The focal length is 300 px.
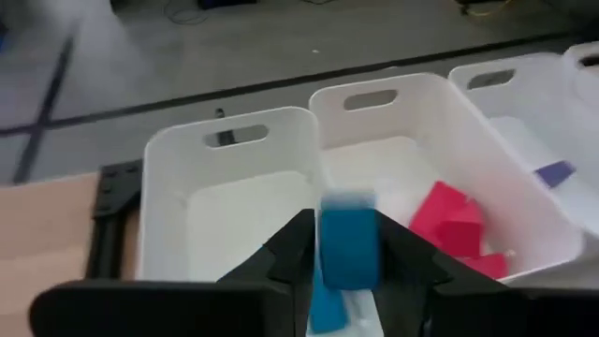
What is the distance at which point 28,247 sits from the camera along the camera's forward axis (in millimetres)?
273

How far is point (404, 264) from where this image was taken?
0.067 m

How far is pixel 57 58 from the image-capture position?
1.975 meters

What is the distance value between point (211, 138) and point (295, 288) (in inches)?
9.03

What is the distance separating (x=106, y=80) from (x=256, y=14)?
3.778 feet

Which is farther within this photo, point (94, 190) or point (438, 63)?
point (438, 63)

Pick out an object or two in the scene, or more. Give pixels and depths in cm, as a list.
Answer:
- blue block [348,233]: 8.5 cm

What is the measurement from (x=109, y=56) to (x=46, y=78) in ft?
1.239

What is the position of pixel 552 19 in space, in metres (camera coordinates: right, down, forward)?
(1.859, -1.129, 2.227)

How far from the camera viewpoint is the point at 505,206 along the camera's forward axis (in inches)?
9.60

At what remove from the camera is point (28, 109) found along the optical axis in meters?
1.673

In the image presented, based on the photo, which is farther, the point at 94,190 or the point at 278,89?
the point at 278,89

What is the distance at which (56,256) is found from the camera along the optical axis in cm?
26.8

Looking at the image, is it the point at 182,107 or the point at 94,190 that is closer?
the point at 94,190

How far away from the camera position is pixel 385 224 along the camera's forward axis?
9.0 centimetres

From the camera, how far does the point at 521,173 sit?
225 millimetres

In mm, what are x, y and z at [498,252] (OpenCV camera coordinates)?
(169, 70, 258)

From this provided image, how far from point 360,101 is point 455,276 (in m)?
0.271
